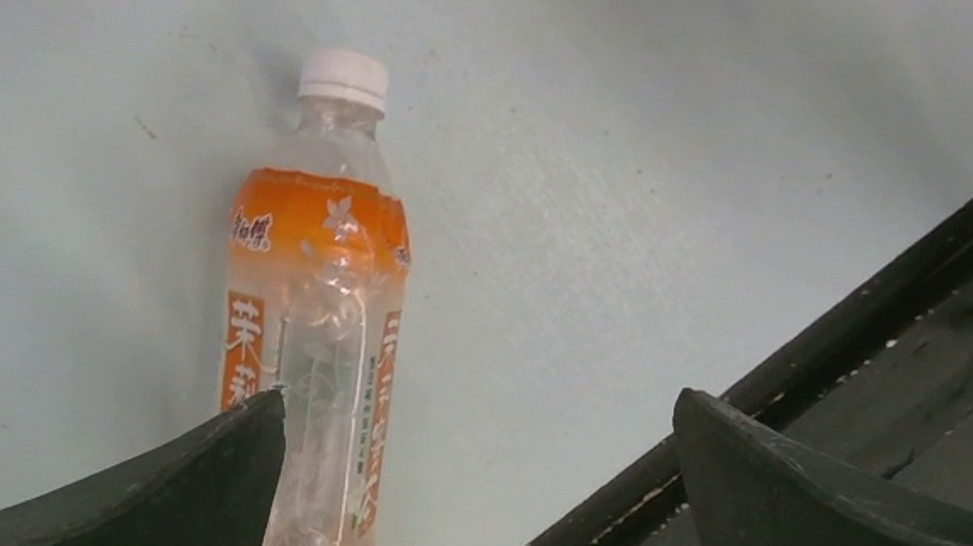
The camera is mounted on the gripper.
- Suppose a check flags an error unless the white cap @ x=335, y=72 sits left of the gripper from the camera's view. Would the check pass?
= yes
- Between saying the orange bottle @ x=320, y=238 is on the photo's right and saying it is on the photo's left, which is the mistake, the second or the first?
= the first
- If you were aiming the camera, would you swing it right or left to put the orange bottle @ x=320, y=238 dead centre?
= left
